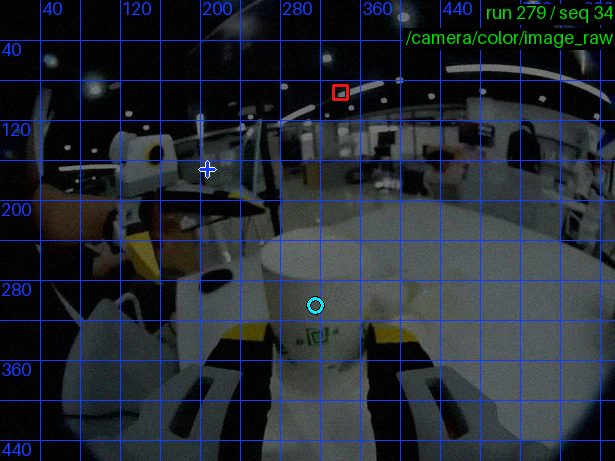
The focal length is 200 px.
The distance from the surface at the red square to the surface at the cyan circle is 5.3 metres.
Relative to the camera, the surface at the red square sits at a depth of 4.0 metres.
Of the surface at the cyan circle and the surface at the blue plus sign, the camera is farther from the surface at the blue plus sign.
